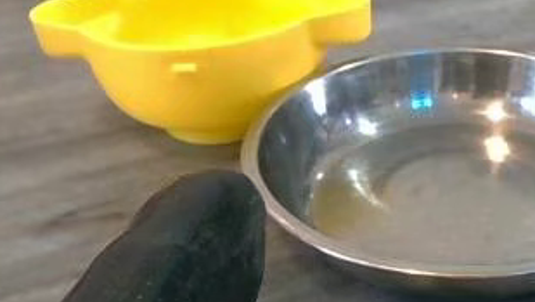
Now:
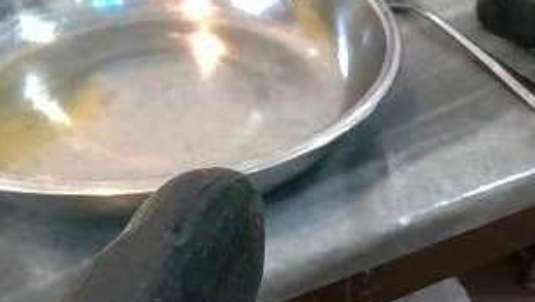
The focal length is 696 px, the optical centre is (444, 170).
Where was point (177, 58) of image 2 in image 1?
[470, 156]
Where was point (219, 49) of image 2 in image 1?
[505, 150]
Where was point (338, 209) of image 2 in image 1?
out of view
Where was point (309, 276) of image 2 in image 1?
out of view
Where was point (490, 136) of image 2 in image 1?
out of view
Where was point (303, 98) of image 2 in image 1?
out of view
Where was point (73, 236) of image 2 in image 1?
out of view
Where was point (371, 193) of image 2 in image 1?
out of view
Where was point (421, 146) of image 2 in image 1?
out of view
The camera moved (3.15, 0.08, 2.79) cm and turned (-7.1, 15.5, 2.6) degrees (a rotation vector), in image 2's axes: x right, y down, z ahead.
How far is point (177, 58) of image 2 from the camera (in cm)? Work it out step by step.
In image 1: (470, 156)
Lens distortion: small
Without the rotation = (470, 156) rotated by (7.1, -15.5, -2.6) degrees = (275, 70)
Shift in x = 275 - 177 = 98 px
Pixels from centre = 275 - 444 = -169 px
Depth = (focal length × move right - pixels from centre × move ahead) / shift = (696 × 3.15 - (-169) × 2.79) / 98 = (2192.4 - (-471.51)) / 98 = 2663.91 / 98 = 27.2 cm
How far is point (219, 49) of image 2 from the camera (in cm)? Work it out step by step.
In image 1: (505, 150)
Lens distortion: small
Without the rotation = (505, 150) rotated by (7.1, -15.5, -2.6) degrees = (312, 63)
Shift in x = 312 - 219 = 93 px
Pixels from centre = 312 - 444 = -132 px
Depth = (focal length × move right - pixels from centre × move ahead) / shift = (696 × 3.15 - (-132) × 2.79) / 93 = (2192.4 - (-368.28)) / 93 = 2560.68 / 93 = 27.5 cm
